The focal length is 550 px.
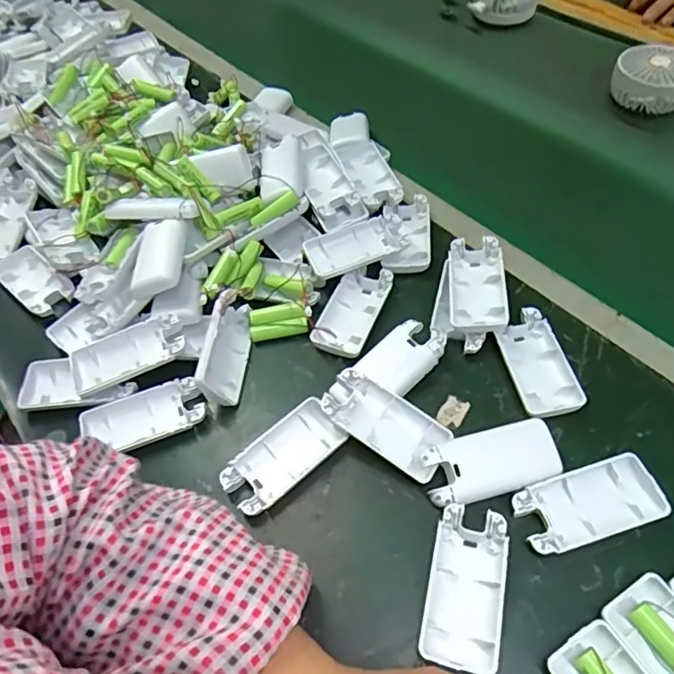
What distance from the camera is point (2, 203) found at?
0.578 meters

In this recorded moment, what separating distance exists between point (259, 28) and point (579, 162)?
0.806m

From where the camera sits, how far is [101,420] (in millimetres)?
440

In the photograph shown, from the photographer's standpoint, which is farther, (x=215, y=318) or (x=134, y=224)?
(x=134, y=224)

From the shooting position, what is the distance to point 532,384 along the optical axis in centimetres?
42.1

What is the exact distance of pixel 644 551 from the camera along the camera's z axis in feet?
1.162

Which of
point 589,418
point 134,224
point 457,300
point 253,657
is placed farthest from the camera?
point 134,224

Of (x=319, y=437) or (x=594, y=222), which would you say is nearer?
(x=319, y=437)

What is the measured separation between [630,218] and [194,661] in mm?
757

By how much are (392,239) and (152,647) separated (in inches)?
14.60

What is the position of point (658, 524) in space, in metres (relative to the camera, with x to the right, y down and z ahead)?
(0.214, 0.124, 0.362)

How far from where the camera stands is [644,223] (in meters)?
0.753

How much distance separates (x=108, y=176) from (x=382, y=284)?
0.289 m

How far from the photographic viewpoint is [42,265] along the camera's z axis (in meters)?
0.545

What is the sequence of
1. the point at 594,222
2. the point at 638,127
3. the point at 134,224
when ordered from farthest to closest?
1. the point at 594,222
2. the point at 638,127
3. the point at 134,224

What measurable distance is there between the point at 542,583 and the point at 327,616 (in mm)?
139

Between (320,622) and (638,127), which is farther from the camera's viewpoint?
(638,127)

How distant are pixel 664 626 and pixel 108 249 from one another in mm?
519

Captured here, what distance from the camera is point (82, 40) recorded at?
744 millimetres

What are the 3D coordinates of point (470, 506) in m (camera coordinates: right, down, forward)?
(0.093, 0.117, 0.379)

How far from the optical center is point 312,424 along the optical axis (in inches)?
16.34

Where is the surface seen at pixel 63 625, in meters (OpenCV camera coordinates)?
(-0.142, 0.150, 0.283)

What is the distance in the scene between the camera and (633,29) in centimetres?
73.6
